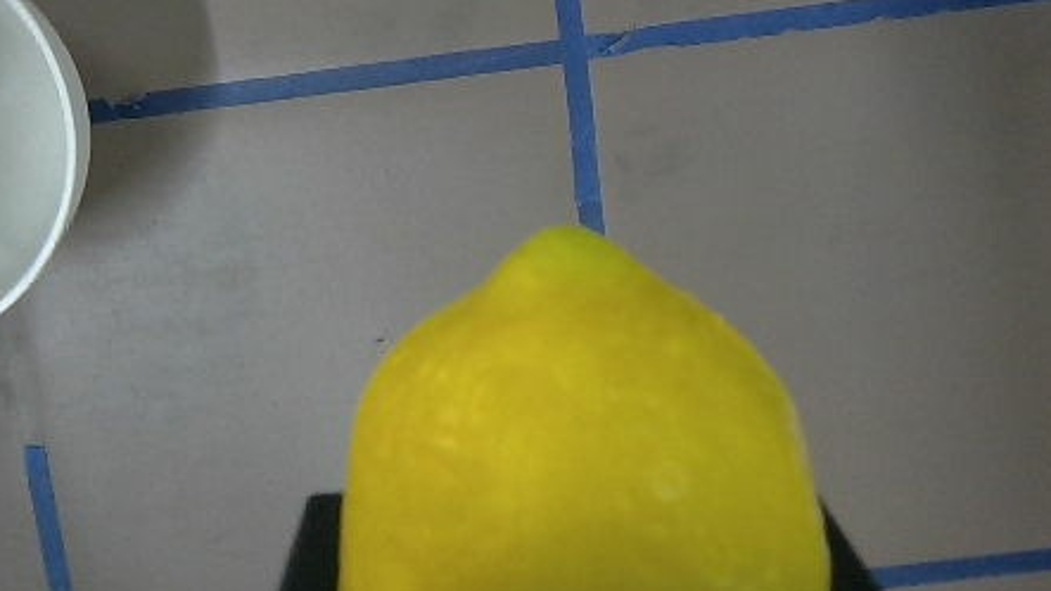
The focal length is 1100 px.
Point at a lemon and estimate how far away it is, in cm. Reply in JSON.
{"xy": [584, 530], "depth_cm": 11.9}
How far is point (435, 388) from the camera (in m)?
0.133
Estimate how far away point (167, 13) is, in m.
0.441
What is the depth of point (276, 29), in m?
0.441
